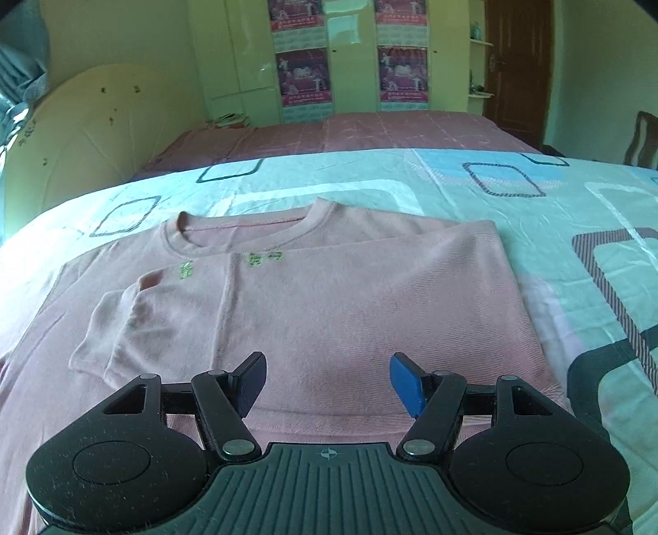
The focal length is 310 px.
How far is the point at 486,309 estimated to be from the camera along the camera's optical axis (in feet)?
0.685

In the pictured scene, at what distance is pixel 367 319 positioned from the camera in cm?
21.6

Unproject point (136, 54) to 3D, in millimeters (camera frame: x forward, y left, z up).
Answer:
(1018, 999, 1201)

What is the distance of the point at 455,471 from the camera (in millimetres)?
47

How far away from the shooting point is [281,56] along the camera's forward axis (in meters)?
1.755

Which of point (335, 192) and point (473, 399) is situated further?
point (335, 192)

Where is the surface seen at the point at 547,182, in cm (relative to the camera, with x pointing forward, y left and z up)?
(36.8, -34.1, 16.0)

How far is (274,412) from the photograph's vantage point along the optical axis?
0.546 feet

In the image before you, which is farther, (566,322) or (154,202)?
(154,202)

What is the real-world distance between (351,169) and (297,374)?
0.322 metres

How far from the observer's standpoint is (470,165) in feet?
1.350

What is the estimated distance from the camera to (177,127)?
1.576 meters

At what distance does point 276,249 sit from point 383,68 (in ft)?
7.291

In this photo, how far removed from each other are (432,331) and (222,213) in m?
0.285

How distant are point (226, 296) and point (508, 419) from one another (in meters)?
0.224

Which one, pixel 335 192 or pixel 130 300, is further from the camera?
pixel 335 192

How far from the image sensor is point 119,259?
308mm
